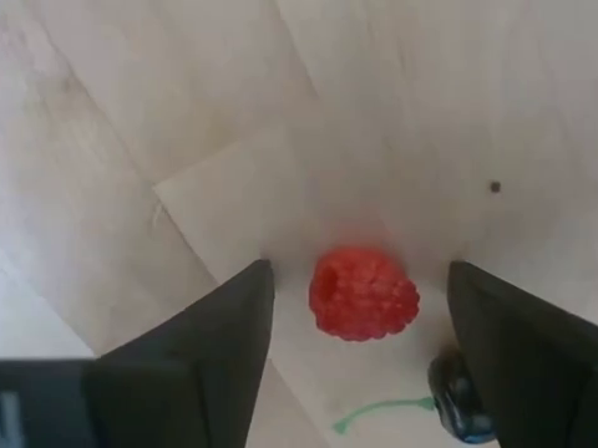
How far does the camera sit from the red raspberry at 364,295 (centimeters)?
7.8 cm.
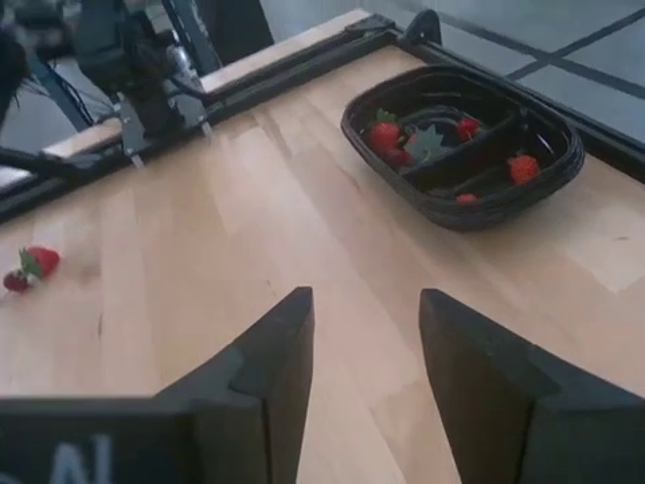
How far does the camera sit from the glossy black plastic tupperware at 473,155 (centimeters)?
39.4 cm.
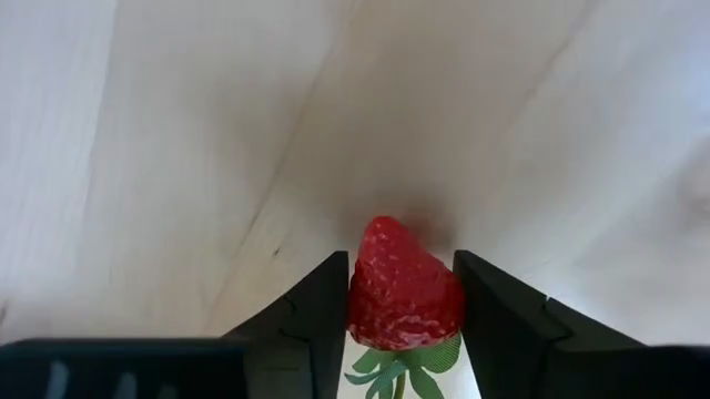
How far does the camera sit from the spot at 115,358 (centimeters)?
3.5 cm.
